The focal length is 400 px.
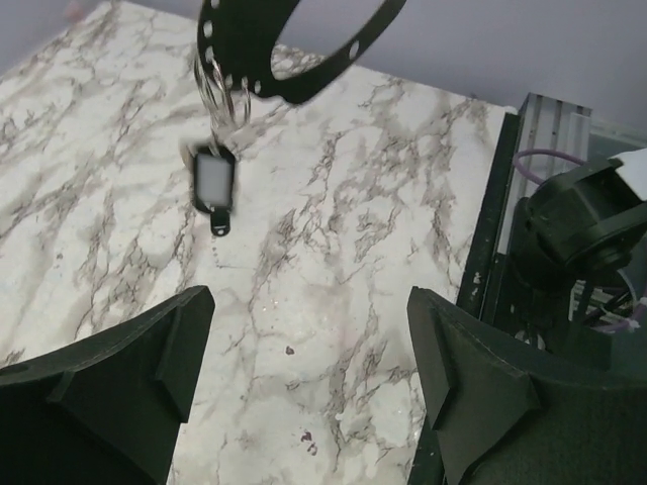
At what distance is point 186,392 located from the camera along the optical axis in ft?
0.429

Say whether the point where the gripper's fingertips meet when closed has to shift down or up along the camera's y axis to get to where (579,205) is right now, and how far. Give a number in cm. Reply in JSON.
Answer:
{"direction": "up", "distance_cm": 5.3}

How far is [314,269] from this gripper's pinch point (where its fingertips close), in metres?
0.285

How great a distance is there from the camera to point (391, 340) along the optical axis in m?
0.396

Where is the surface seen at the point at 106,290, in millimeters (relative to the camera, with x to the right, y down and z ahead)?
(-231, 45, 412)

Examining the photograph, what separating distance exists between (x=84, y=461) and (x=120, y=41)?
0.732 metres

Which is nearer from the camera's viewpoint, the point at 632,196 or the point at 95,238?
the point at 632,196

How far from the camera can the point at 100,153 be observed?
20.06 inches

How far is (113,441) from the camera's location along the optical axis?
0.086 metres

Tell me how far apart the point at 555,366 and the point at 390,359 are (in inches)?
12.59

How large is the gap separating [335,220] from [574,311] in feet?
0.914

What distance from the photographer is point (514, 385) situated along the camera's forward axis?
7.2 cm

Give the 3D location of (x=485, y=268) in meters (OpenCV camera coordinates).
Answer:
(0.179, 0.023, 0.444)

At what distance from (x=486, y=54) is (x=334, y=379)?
1.650ft

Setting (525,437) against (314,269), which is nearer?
(525,437)

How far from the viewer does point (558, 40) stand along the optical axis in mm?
523

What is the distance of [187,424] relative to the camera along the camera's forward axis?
34.9 cm

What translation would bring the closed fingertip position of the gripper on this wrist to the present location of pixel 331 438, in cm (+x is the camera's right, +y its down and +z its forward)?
(1.0, 15.0, 19.9)

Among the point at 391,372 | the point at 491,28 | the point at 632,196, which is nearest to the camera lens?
the point at 632,196

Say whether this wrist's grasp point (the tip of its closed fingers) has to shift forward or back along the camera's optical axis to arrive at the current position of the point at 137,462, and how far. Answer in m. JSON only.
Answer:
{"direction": "back", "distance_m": 0.052}

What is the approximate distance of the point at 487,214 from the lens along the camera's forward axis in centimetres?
48.1

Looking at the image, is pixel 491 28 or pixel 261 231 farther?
pixel 491 28

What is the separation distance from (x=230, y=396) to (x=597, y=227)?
34.1cm

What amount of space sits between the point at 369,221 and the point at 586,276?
225 mm

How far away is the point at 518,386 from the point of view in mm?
71

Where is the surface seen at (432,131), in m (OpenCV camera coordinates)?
(0.147, -0.161, 0.552)

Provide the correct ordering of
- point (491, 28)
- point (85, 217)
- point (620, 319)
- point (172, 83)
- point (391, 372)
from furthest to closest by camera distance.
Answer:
point (172, 83) → point (491, 28) → point (85, 217) → point (620, 319) → point (391, 372)
